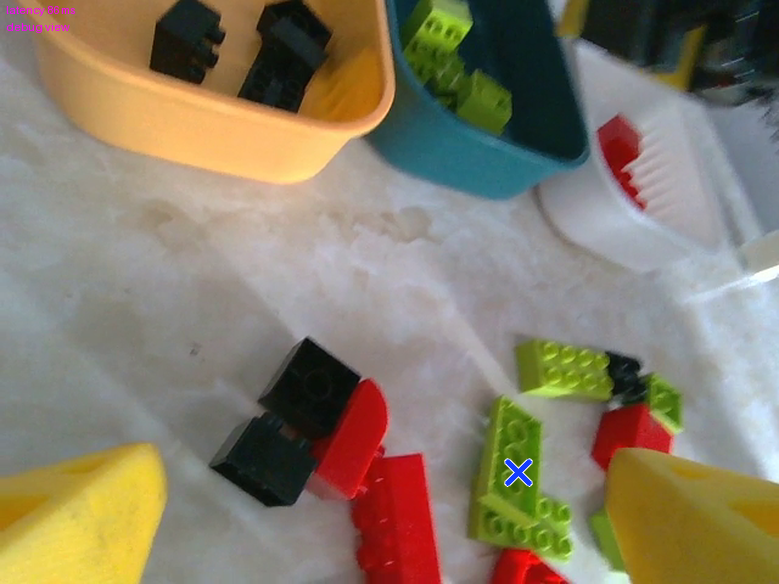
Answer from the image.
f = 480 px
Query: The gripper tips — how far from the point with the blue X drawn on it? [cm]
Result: 18.5 cm
